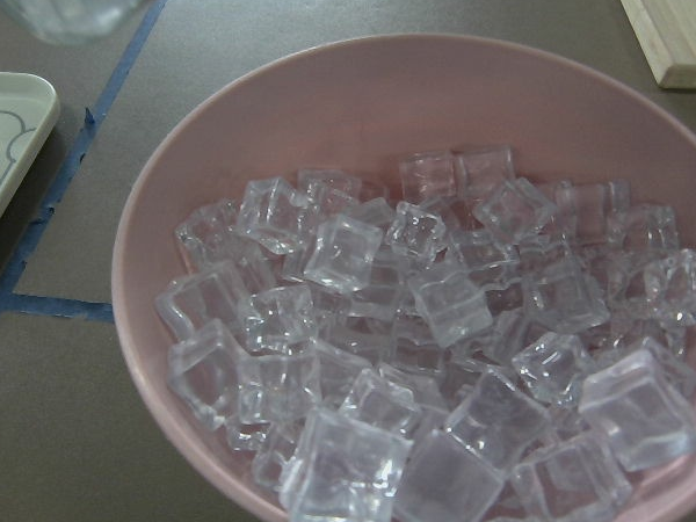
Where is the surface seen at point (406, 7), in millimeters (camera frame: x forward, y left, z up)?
(405, -44, 190)

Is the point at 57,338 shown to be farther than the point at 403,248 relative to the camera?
Yes

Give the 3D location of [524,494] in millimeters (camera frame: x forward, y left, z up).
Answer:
(152, -50, -66)

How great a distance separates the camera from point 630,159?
0.675ft

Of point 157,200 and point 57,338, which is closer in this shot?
point 157,200

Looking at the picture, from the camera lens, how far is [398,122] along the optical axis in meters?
0.24

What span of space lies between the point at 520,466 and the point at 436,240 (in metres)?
0.09

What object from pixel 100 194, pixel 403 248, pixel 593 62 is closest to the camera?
pixel 403 248

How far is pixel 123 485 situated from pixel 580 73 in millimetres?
244

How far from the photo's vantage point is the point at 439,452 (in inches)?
6.02

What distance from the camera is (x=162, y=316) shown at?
17.8 cm

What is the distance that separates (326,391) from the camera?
6.83 inches

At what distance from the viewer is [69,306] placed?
0.869 ft

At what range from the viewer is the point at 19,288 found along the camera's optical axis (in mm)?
271

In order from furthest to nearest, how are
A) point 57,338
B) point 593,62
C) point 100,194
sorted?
1. point 593,62
2. point 100,194
3. point 57,338

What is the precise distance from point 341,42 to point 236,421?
0.502ft

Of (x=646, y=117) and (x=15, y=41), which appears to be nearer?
(x=646, y=117)

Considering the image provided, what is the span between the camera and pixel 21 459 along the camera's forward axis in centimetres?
22.5

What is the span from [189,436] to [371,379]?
0.185 ft

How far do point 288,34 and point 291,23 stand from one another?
0.51 inches

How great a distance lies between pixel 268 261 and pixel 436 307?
0.215ft

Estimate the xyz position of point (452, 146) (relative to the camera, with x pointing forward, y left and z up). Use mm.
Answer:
(247, -48, 52)

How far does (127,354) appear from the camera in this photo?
0.15 m
